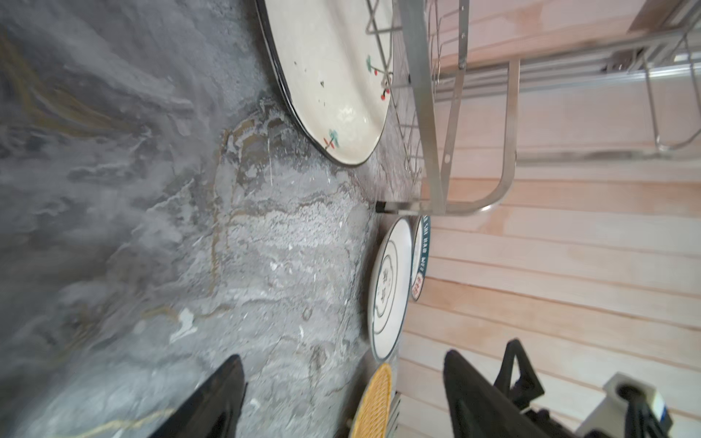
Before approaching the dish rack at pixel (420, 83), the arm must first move 1.9 inches right and 3.7 inches up.
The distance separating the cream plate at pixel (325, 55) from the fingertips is 7.8 inches.
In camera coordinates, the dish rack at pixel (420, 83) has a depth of 5.8 inches.
